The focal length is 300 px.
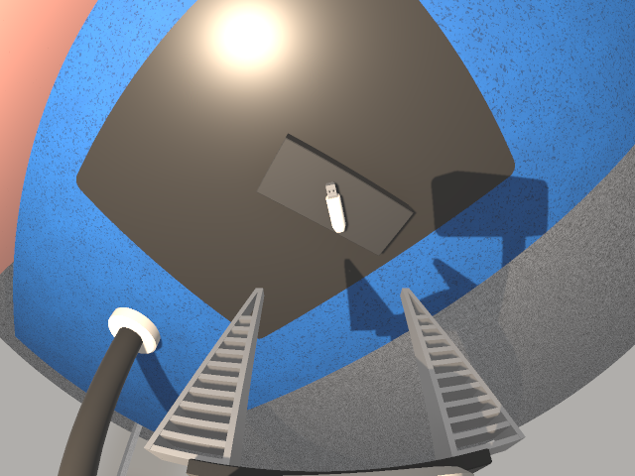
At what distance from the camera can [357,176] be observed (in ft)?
0.860

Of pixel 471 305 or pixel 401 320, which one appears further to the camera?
pixel 471 305

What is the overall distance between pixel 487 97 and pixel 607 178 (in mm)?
1689

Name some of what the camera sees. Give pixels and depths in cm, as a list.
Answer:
- plug (335, 208): 25.6 cm
- box (309, 193): 26.2 cm

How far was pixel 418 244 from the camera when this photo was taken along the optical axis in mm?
315

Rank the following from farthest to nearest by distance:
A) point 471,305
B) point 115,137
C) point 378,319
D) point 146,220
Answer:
point 471,305
point 378,319
point 146,220
point 115,137

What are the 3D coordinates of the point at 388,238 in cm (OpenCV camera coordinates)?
(7.0, 0.0, 28.6)

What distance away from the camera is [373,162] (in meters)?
0.267

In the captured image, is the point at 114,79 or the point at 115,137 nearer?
the point at 114,79

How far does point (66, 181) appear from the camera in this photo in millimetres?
272

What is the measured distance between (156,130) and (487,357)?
2.289m

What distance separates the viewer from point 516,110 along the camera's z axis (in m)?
0.233

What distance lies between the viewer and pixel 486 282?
140.3 cm

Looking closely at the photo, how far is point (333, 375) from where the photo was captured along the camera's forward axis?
1.813 metres

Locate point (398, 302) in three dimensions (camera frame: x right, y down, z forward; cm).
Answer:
(10.3, 8.3, 36.1)

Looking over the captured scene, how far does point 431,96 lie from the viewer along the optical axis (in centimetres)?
23.3

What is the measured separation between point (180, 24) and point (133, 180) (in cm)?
17.0

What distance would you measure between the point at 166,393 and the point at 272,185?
537 millimetres
